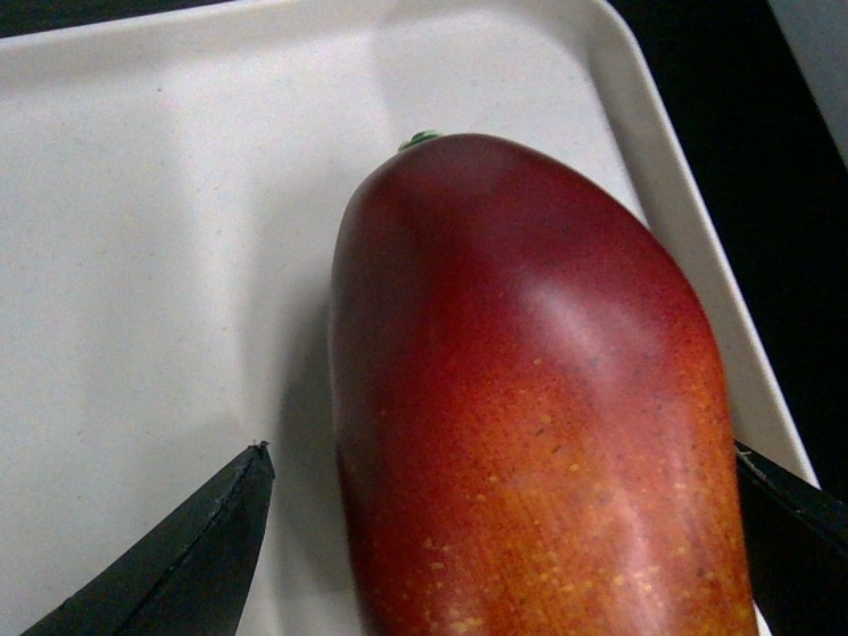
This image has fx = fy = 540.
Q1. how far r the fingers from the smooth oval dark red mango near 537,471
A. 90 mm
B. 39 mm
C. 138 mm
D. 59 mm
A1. B. 39 mm

